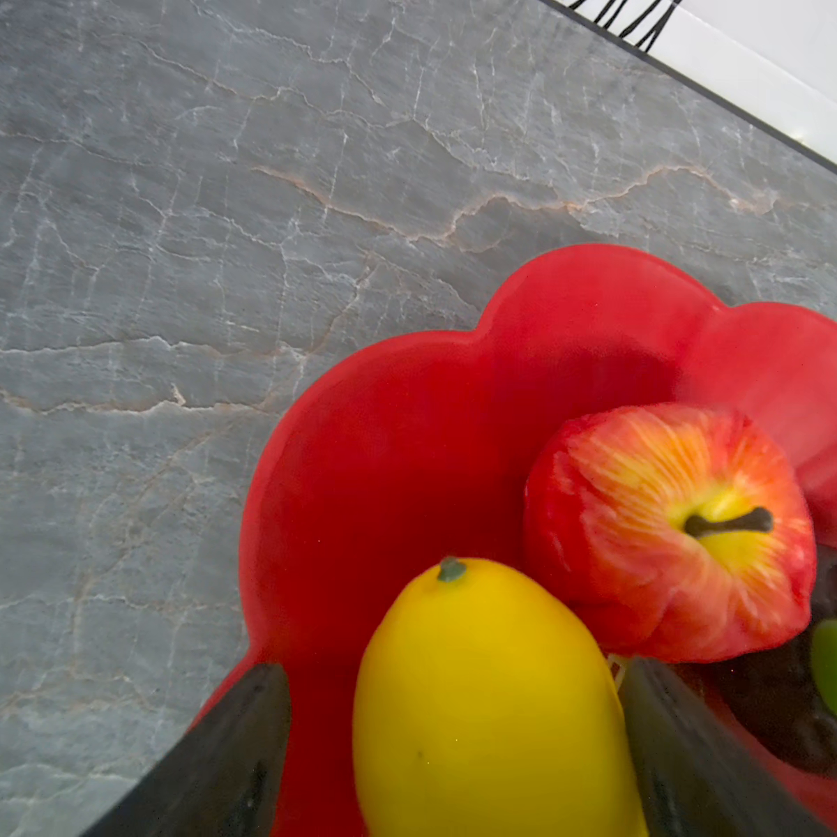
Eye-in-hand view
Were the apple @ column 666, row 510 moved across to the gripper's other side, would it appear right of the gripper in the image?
no
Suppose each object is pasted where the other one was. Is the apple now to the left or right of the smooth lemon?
left
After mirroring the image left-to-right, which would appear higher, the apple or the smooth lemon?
the apple
